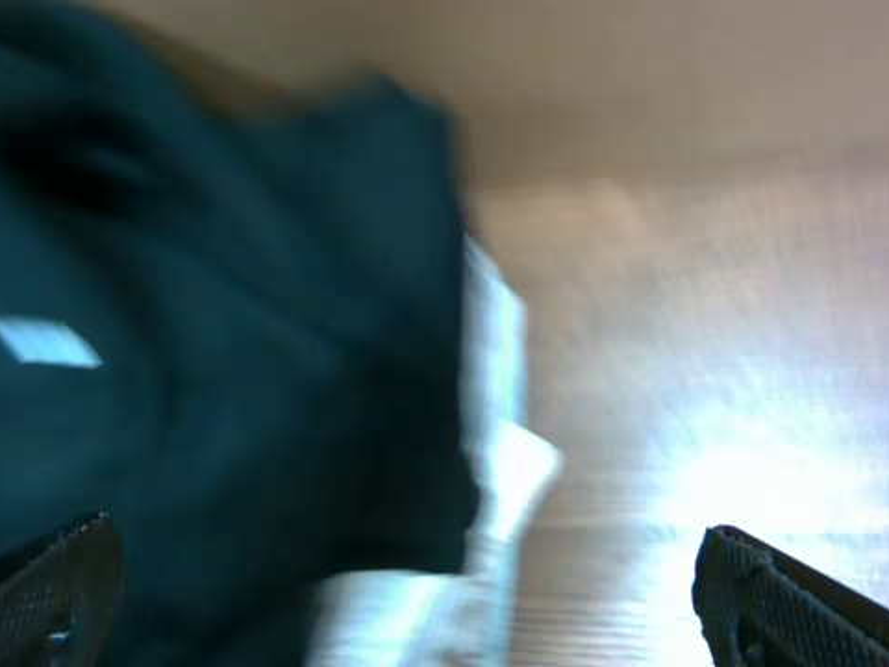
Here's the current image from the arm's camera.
The black cloth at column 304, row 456: nearer than 30 cm to the end effector's fingertips? Write 1 for yes and 0 for no.
1
